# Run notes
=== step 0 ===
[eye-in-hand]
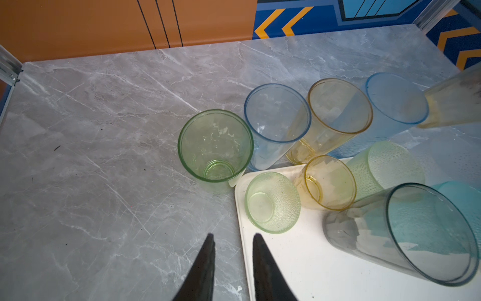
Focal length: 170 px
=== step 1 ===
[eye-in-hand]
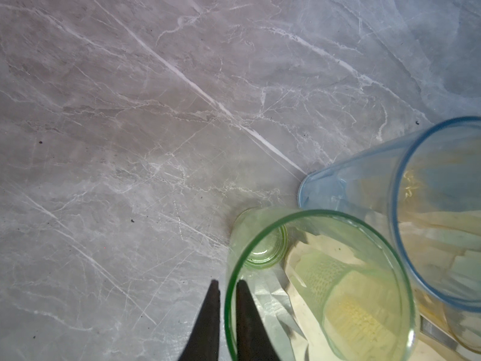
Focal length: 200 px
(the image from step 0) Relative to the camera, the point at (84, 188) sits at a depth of 293 millimetres.
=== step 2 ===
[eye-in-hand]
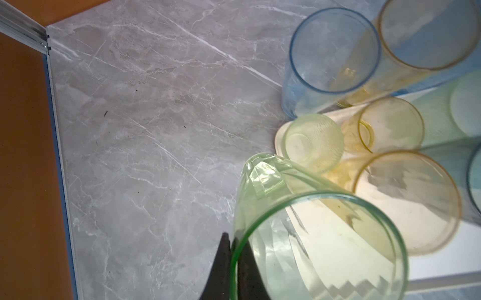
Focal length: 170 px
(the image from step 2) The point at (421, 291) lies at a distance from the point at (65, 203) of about 686 millimetres.
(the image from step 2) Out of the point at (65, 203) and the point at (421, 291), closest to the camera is the point at (421, 291).
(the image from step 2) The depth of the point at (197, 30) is 338 millimetres.
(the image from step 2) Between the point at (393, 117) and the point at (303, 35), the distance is 165 millimetres.
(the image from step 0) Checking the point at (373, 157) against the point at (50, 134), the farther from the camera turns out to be the point at (50, 134).
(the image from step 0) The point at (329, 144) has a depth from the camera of 231 millimetres.
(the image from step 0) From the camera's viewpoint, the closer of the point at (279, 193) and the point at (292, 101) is the point at (292, 101).
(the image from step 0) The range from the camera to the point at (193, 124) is 198 millimetres.
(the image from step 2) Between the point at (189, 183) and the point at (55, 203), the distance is 326 millimetres.
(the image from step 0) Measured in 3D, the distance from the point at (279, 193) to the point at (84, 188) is 332 millimetres.
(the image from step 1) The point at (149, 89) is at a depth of 220 millimetres.
